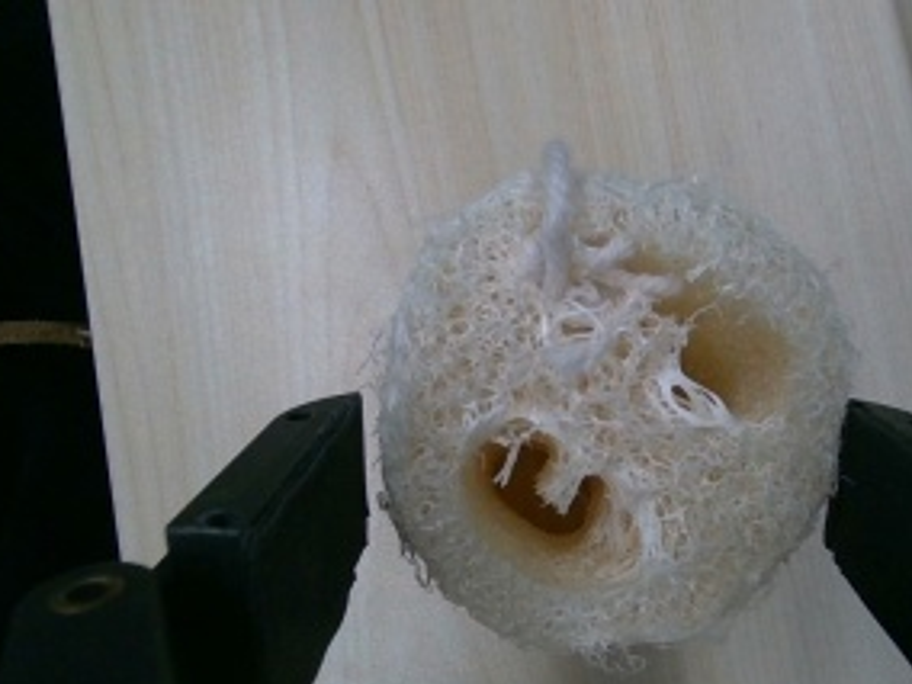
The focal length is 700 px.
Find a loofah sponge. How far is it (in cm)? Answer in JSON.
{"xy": [618, 383], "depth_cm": 8.1}
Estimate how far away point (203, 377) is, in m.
0.172
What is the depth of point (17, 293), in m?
0.279
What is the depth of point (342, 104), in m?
0.175
